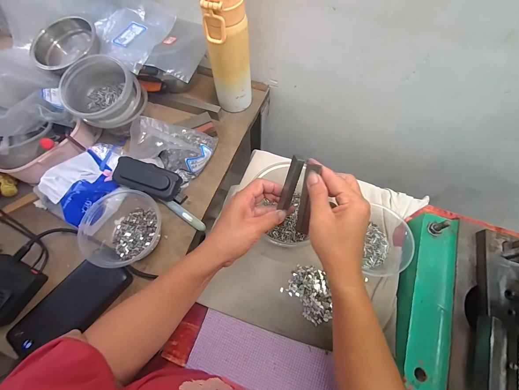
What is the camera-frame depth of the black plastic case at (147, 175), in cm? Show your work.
Edges: (115, 166), (179, 191)
True size across the view ≈ 11.5 cm
Size in pixels = √((179 − 115)² + (191 − 166)²) = 69 px
Focal length ≈ 250 px
Distance from the camera = focal length × true size ÷ size in pixels = 250 × 11.5 ÷ 69 = 41.7 cm
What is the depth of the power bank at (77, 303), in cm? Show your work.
Edges: (22, 358), (119, 268)
True size across the view ≈ 18.8 cm
Size in pixels = √((119 − 22)² + (358 − 268)²) = 132 px
Distance from the camera = focal length × true size ÷ size in pixels = 250 × 18.8 ÷ 132 = 35.6 cm
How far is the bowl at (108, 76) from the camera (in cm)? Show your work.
Edges: (59, 94), (147, 94)
True size across the view ≈ 15.3 cm
Size in pixels = 147 − 59 = 88 px
Distance from the camera = focal length × true size ÷ size in pixels = 250 × 15.3 ÷ 88 = 43.5 cm
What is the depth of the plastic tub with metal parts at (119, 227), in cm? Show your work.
Edges: (78, 227), (161, 227)
True size across the view ≈ 12.8 cm
Size in pixels = 161 − 78 = 83 px
Distance from the camera = focal length × true size ÷ size in pixels = 250 × 12.8 ÷ 83 = 38.6 cm
